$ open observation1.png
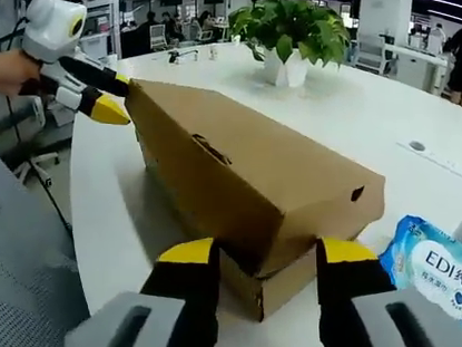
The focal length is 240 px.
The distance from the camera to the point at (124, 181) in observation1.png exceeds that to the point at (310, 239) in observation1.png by 23.8 cm.
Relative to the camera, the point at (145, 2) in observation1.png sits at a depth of 500.7 cm.
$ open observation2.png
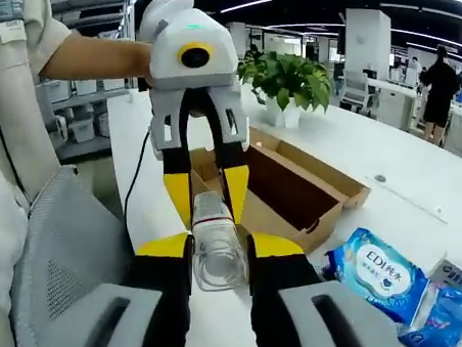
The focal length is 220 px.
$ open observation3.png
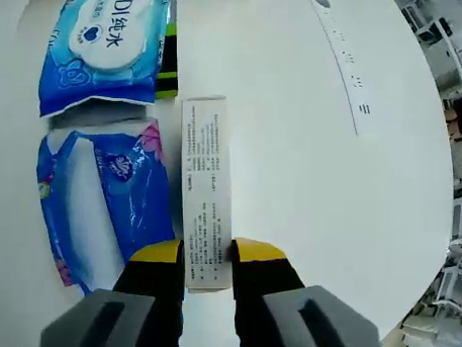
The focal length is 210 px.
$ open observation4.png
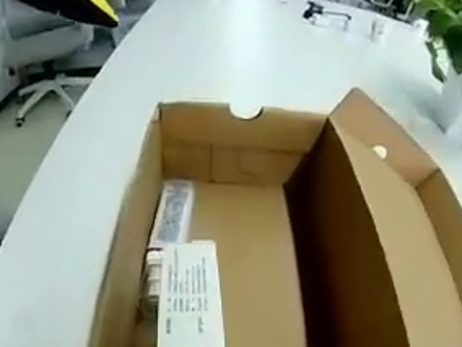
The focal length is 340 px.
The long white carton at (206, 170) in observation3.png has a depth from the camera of 12.2 cm.
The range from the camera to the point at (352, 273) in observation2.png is 24.6 cm.
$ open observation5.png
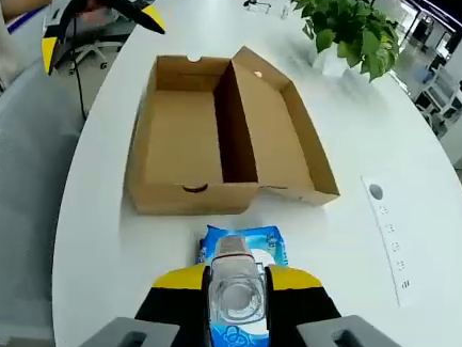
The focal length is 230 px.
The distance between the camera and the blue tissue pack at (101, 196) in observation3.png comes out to 10.5 cm.
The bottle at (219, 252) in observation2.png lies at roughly 10.5 cm from the camera.
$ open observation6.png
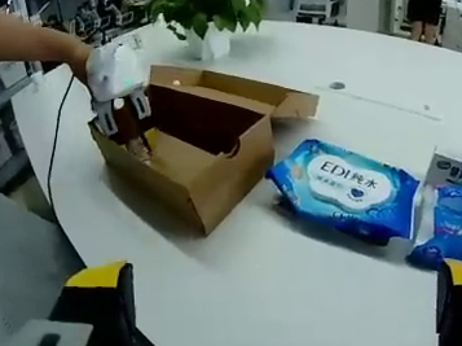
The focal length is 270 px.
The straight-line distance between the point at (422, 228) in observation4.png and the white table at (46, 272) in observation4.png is 34.0 cm.
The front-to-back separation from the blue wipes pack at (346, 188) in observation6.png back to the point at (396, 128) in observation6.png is 12.0 cm.
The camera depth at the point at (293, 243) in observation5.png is 32.3 cm.
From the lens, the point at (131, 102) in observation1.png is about 26.1 cm away.
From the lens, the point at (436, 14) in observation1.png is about 314.5 cm away.
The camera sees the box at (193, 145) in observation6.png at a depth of 48.2 cm.
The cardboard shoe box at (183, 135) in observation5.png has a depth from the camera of 39.8 cm.
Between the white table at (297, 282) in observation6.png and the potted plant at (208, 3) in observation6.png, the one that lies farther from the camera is the potted plant.
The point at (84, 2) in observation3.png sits 11.8 cm from the camera.
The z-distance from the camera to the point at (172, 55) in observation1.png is 113.1 cm.
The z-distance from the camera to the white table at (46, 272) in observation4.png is 24.6 cm.
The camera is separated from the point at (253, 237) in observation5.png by 27.7 cm.
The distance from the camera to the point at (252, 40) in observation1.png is 62.5 cm.
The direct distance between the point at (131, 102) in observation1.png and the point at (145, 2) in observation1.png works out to 701.4 cm.
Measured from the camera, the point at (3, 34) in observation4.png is 165.1 cm away.
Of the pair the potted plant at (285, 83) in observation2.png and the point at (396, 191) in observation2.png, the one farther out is the potted plant at (285, 83) in observation2.png.
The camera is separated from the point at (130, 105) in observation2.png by 115.7 cm.
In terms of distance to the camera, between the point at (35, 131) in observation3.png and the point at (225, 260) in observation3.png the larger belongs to the point at (35, 131) in observation3.png.
